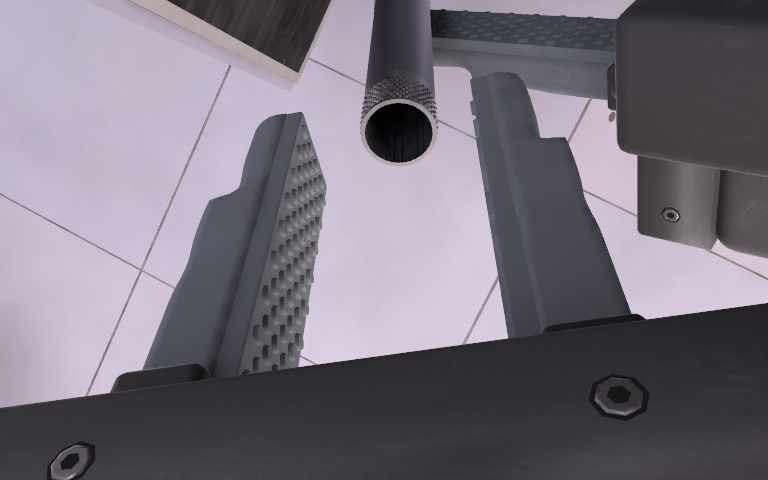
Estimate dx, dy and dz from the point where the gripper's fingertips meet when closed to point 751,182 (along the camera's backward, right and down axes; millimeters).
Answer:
(-11, 82, 9)

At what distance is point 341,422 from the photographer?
0.207 ft

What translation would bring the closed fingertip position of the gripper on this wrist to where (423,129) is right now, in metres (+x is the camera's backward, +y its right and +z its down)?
(-0.012, 0.007, -0.003)

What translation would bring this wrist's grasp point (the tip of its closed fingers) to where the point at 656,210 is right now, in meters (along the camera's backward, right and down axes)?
(-0.033, 0.069, 0.015)

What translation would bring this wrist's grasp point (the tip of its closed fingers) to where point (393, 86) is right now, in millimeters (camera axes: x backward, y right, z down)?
(-1, 0, -11)

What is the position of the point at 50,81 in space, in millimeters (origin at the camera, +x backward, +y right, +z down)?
(-1111, -528, -251)

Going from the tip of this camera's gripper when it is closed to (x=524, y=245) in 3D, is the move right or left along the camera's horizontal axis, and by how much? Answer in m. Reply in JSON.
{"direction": "right", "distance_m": 0.017}

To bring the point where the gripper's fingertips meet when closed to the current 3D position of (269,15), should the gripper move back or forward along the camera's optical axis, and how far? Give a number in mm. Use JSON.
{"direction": "forward", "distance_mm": 383}

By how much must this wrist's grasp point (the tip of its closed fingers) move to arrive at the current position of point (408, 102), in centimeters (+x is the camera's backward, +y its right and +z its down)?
(0.3, 0.3, -0.6)

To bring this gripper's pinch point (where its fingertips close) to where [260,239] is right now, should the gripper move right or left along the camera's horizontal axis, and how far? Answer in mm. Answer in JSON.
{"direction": "left", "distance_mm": 22}

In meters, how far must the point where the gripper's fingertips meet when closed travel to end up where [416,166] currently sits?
0.877

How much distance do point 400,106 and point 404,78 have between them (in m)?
0.023

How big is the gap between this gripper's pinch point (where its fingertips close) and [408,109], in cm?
2.7

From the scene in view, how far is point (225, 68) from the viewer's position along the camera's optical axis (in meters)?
1.061

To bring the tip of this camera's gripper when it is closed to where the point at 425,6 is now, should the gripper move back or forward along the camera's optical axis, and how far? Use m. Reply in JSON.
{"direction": "forward", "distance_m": 0.049}

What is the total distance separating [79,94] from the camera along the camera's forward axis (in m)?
1.104

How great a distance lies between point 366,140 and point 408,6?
0.057m

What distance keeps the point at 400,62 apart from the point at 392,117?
0.052ft

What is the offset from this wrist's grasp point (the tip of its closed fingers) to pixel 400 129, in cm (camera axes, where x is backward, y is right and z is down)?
(-1.8, 0.2, -0.4)

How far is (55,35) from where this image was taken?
1.104 m
